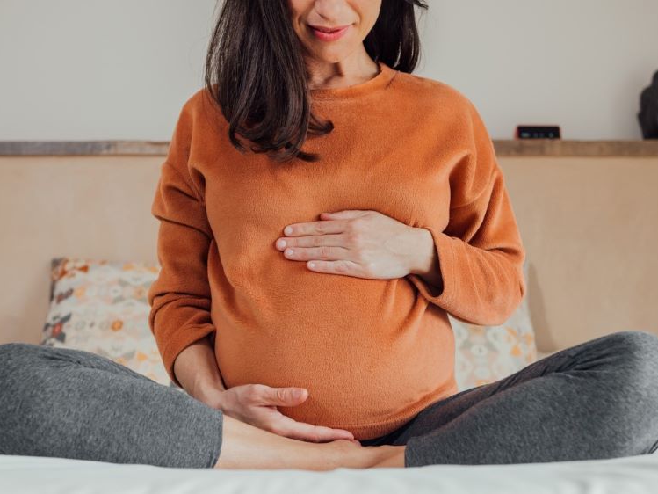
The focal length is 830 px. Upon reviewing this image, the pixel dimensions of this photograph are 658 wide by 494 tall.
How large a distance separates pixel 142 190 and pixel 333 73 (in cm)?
129

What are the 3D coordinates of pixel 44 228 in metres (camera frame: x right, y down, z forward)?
(-0.83, -0.05, 2.42)

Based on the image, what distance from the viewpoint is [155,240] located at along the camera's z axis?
243 centimetres

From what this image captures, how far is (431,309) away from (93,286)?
1265 mm

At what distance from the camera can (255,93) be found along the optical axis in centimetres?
122

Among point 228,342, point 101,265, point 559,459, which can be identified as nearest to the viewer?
point 559,459

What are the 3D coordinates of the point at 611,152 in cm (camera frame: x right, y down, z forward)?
(83, -28, 245)

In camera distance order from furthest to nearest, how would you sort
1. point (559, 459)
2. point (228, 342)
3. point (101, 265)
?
point (101, 265) > point (228, 342) > point (559, 459)

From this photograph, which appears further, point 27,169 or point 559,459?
point 27,169

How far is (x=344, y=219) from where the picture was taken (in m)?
1.12

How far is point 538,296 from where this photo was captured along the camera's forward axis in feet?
8.02

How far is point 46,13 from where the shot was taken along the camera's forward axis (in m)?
2.56

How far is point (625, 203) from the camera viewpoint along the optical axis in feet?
8.09

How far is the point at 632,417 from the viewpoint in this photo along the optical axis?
0.84 m

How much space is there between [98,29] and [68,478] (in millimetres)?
2121

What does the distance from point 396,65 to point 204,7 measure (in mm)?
1376

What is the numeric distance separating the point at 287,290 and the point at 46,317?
1.46m

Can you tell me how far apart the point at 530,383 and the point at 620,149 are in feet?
5.64

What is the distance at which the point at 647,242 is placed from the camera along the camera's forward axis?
246cm

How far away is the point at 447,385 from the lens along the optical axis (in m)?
1.17

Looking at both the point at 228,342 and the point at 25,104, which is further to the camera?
the point at 25,104

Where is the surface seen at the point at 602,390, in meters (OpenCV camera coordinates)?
(0.28, 0.15, 0.86)
